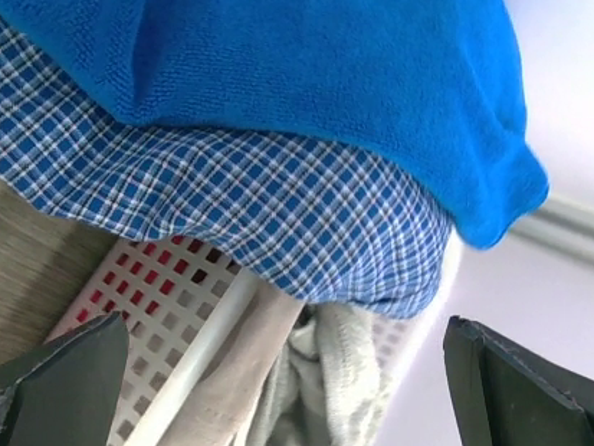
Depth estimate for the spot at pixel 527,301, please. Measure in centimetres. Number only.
42.4
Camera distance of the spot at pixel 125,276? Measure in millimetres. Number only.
257
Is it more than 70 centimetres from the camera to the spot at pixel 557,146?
no
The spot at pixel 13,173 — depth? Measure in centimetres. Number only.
16.1
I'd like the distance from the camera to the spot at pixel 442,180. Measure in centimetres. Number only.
19.7
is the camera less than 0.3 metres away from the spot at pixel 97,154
yes
